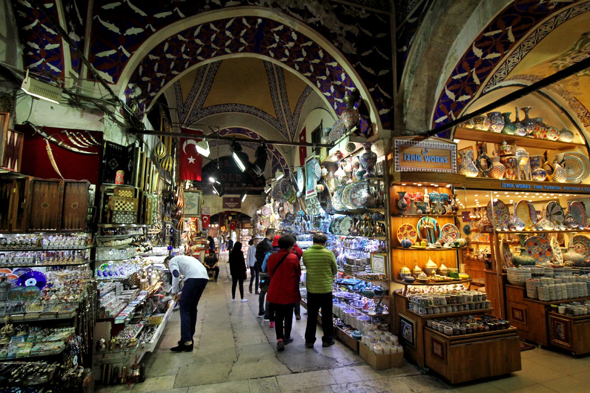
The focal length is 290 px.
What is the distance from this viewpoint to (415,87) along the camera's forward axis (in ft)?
13.3

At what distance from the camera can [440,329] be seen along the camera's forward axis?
10.1 feet

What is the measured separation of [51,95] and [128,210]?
55.3 inches

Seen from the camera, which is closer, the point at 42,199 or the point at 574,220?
the point at 42,199

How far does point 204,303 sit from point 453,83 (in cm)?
610

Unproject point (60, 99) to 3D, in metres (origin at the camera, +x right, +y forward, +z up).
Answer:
(-2.23, 2.74, 0.92)

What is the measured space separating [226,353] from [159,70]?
4.07 metres

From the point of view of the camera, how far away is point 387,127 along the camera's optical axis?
4180 mm

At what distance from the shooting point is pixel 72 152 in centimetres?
324

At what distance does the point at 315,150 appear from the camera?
6.16 meters

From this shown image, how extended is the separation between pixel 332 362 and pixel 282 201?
5181 mm

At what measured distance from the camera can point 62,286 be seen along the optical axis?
2.71 meters

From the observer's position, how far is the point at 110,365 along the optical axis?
9.48ft

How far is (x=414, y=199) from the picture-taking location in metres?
3.96

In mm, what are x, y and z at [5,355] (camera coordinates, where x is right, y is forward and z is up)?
(-2177, 2168, -1198)

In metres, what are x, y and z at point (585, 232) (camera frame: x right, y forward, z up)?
(5.15, 5.12, -0.63)

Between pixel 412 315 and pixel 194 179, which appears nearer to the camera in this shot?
pixel 412 315

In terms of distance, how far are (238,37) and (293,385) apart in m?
4.67

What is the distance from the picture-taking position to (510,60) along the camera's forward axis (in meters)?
3.91

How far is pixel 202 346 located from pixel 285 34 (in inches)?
182

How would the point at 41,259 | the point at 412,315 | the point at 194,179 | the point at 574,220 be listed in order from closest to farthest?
1. the point at 41,259
2. the point at 412,315
3. the point at 574,220
4. the point at 194,179

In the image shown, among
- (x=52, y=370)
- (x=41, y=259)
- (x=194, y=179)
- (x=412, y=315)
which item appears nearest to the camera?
(x=52, y=370)
